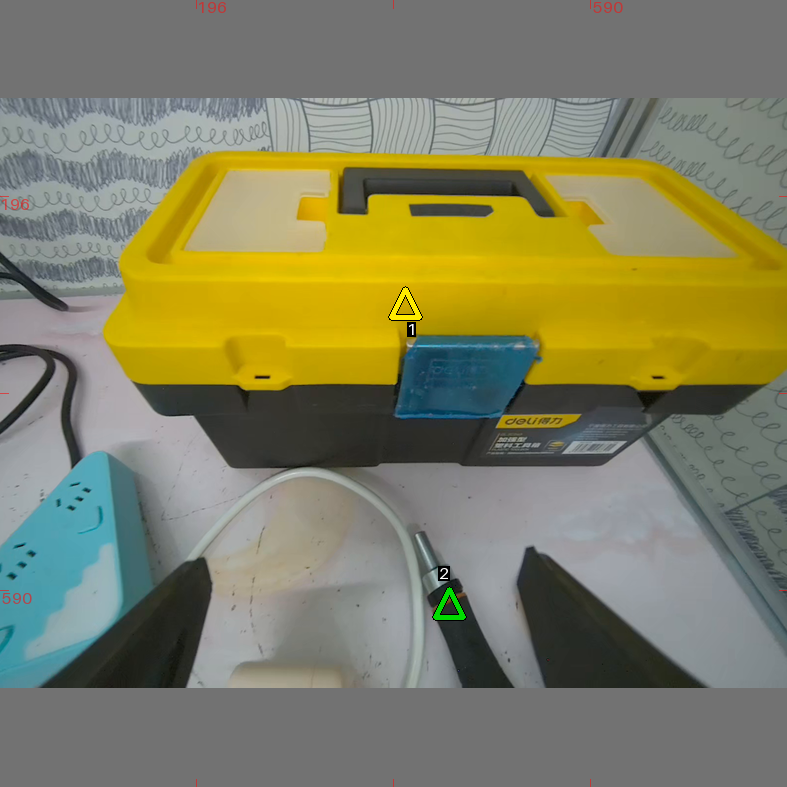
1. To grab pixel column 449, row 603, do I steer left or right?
right
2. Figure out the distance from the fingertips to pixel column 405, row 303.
10.5 cm
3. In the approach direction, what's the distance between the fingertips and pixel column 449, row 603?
7.1 cm
